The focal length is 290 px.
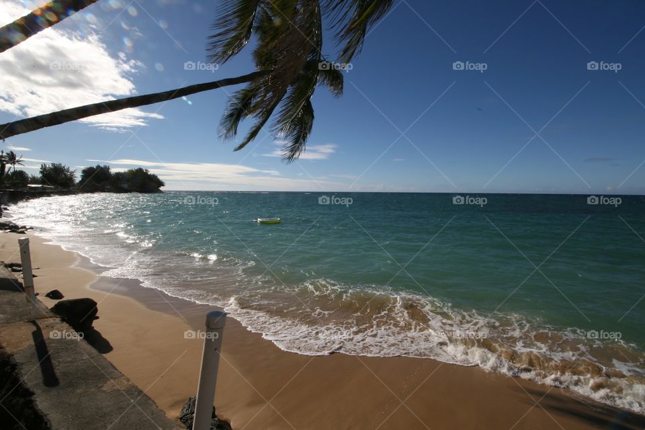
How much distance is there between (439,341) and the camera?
228 inches

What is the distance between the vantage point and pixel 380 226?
24984mm

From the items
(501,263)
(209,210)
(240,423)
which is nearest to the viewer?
(240,423)

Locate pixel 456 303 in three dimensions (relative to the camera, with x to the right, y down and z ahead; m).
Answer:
(3.67, 2.42, 7.82)

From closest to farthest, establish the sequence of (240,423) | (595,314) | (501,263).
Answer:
(240,423) → (595,314) → (501,263)

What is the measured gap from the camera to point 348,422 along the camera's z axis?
12.4 feet

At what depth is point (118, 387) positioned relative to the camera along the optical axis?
2658 mm

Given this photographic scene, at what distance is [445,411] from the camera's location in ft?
13.2

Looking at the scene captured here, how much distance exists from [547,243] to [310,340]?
17910mm

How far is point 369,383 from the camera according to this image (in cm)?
454

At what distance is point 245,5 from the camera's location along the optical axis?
3.28m

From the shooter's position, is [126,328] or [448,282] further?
[448,282]

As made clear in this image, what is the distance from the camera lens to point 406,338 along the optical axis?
5898mm

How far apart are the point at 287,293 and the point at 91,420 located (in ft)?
20.4

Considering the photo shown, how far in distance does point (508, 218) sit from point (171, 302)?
1398 inches

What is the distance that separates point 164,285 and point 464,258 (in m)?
12.0

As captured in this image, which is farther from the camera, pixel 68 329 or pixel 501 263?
pixel 501 263

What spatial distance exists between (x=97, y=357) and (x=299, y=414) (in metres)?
2.56

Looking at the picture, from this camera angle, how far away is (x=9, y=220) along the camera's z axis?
23.1m

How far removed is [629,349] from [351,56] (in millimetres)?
7685

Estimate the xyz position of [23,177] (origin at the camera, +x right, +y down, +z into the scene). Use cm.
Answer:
(-7250, -919, 6925)

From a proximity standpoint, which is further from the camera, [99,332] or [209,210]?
[209,210]

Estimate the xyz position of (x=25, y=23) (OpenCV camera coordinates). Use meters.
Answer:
(-1.68, -1.08, 1.62)
